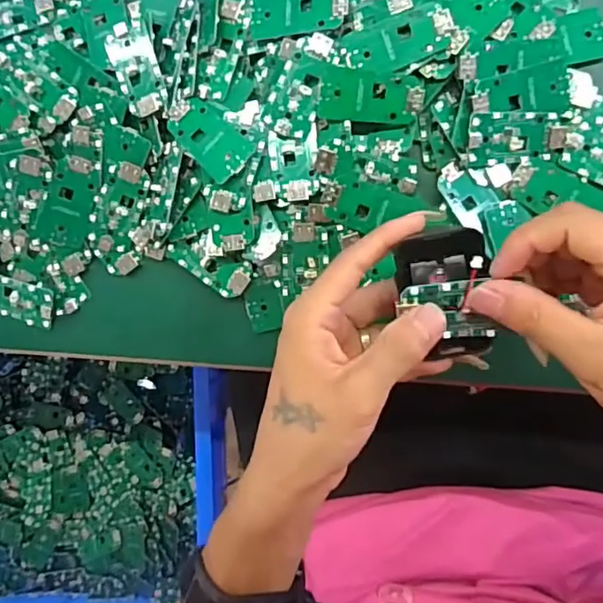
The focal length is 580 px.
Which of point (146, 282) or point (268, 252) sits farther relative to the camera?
point (146, 282)

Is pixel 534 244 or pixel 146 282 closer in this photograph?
pixel 534 244

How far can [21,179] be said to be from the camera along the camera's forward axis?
14.80 inches

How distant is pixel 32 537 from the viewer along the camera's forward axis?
77.1 cm

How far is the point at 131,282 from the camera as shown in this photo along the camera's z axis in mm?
402

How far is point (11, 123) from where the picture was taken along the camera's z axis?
1.224ft

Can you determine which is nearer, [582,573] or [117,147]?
[117,147]

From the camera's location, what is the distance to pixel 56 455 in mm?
780

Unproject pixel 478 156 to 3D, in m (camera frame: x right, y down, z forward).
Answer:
(0.107, -0.090, 0.350)

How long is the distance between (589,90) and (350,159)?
151 mm

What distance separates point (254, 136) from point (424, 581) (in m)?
0.330

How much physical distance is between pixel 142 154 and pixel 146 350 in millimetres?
137

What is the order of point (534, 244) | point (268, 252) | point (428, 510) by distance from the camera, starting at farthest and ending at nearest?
point (428, 510)
point (268, 252)
point (534, 244)

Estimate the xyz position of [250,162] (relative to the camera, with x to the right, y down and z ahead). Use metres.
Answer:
(-0.033, -0.090, 0.358)

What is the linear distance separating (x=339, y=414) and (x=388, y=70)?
20.9cm

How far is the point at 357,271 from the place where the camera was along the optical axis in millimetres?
290

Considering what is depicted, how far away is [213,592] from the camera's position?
32.2 cm

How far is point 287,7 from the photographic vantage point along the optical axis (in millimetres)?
352

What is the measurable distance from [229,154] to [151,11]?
0.116 metres

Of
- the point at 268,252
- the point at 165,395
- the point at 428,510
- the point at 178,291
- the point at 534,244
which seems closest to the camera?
the point at 534,244

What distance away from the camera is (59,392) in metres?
0.789

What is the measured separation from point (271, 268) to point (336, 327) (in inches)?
3.55

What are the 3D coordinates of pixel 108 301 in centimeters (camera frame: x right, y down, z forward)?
(-13.9, -0.2, 40.7)
